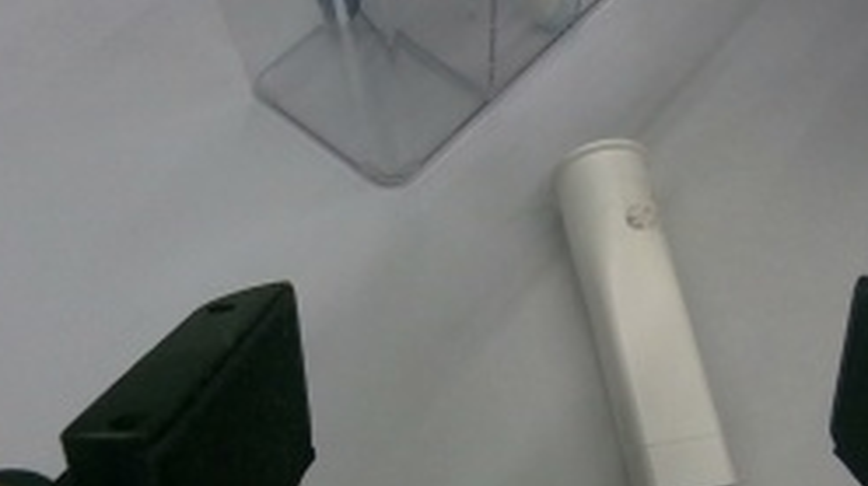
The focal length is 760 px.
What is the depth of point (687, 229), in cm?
21.2
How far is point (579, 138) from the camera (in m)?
0.221
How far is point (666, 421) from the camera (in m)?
0.168
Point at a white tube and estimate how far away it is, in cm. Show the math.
Location: (677, 463)
Endpoints: (596, 335), (684, 312)
Size in pixels = √((684 − 596)² + (335 − 312)²) = 91 px
Physical size ≈ 2.1 cm
Distance from the camera = focal length × physical size ÷ size in pixels = 760 × 2.1 ÷ 91 = 17.5 cm
